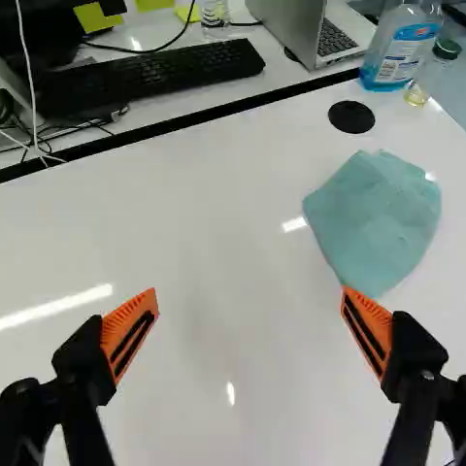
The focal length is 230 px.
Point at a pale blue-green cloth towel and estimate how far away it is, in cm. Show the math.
Pixel: (376, 218)
Endpoints: (335, 173), (416, 264)
Span in the image = √((416 − 335)² + (264 − 173)²) = 122 px
True span ≈ 16.6 cm
Depth = focal length × true span / span in the image = 230 × 16.6 / 122 = 31.3 cm
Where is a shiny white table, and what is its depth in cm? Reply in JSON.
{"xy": [221, 218], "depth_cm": 36.5}
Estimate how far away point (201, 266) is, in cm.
33.5
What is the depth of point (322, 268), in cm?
33.4
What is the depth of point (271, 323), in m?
0.304
